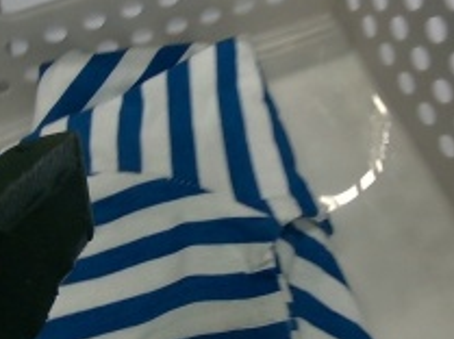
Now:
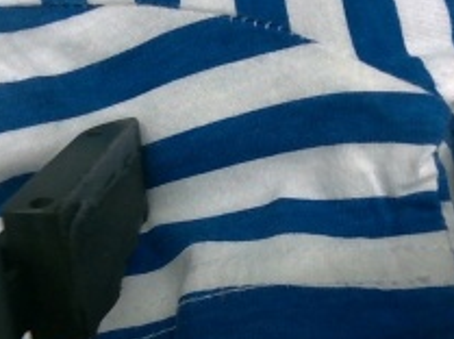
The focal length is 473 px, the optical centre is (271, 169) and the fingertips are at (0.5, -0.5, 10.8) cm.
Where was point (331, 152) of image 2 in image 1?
[218, 248]
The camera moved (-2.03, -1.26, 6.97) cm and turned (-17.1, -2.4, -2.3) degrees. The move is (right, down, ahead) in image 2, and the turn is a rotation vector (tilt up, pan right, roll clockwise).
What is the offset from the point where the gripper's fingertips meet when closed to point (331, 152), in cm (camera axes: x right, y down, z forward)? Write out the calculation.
Same point in image 1: (218, 248)
Lens distortion: small
Corrected for the turn = (218, 248) rotated by (17.1, 2.4, 2.3) degrees = (238, 104)
Shift in x = 238 - 331 = -93 px
Pixels from centre = 238 - 271 = -33 px
Depth = (focal length · move right - pixels from centre · move ahead) / shift = (473 · (-2.03) - (-33) · 6.97) / (-93) = (-960.19 - (-230.01)) / (-93) = -730.18 / (-93) = 7.9 cm
Right of the camera = (x - centre x) · depth / focal length = (331 - 271) · 7.9 / 473 = 1.0 cm
Down from the camera = (y - centre y) · depth / focal length = (152 - 169) · 7.9 / 473 = -0.3 cm
From the fingertips = (right, down, depth) - fingertips = (1.0, -0.3, 7.9) - (0.5, -0.5, 10.8) = (0.5, 0.2, -2.9) cm
Would closing now pinch that exact spot? maybe
